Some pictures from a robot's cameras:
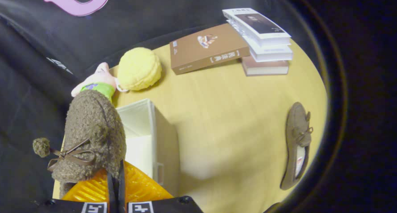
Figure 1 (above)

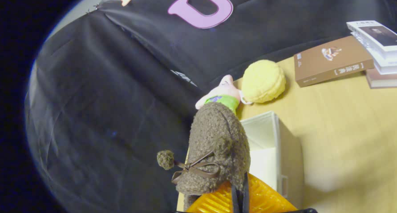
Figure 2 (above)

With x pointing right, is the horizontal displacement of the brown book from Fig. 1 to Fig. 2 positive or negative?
positive

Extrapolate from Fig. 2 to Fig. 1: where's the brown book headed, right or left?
left

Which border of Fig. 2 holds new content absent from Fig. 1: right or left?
left

